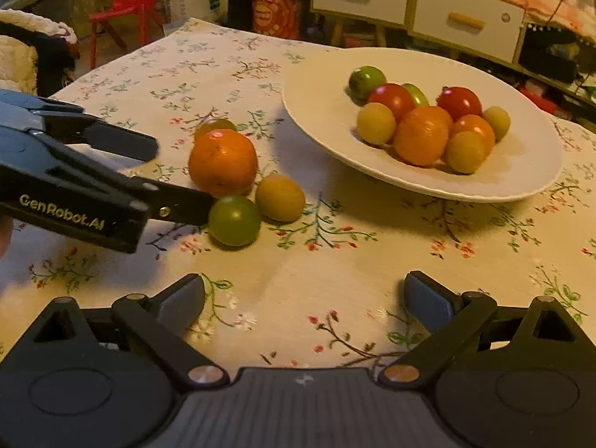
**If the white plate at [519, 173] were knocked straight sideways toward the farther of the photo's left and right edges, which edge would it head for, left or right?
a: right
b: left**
b: left

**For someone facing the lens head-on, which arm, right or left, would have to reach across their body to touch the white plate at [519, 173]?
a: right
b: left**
a: right

